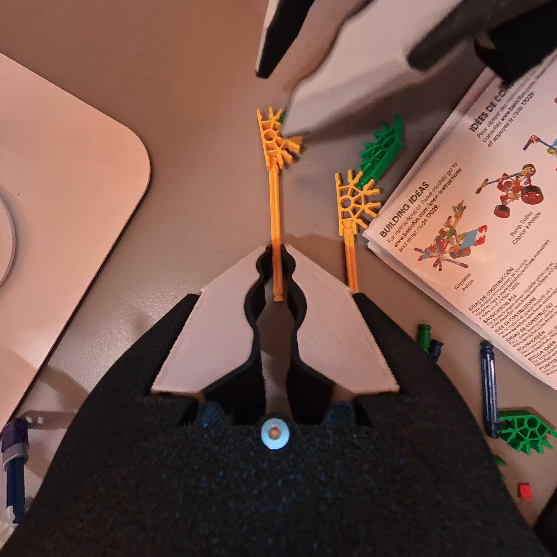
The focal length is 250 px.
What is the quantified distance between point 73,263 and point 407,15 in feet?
0.629

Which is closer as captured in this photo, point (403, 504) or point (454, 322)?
point (403, 504)

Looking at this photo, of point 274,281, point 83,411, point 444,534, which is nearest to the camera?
point 444,534

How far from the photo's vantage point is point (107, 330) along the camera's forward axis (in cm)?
15.6

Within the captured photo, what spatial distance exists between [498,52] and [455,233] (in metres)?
0.080

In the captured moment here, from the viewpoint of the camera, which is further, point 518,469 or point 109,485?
point 518,469

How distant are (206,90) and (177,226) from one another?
0.283ft

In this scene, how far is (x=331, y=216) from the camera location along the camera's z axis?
0.154m

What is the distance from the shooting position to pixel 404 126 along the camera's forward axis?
15.1cm

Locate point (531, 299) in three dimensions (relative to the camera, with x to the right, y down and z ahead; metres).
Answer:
(0.140, 0.011, 0.137)

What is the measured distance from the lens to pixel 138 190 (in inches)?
5.97

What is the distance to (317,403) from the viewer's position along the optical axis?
0.072m

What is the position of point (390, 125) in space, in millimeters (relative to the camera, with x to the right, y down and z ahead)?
(69, -94, 151)

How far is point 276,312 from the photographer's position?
15.5 centimetres

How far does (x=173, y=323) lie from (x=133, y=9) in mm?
202

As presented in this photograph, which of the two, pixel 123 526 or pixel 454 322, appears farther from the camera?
pixel 454 322

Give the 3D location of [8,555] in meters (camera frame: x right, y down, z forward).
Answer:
(-0.043, 0.044, 0.042)

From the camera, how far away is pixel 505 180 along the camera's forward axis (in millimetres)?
140

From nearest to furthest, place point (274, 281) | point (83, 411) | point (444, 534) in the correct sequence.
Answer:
point (444, 534) < point (83, 411) < point (274, 281)

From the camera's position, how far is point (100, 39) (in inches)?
5.99

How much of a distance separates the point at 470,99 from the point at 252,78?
0.437 ft

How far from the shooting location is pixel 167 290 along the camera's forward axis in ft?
0.510
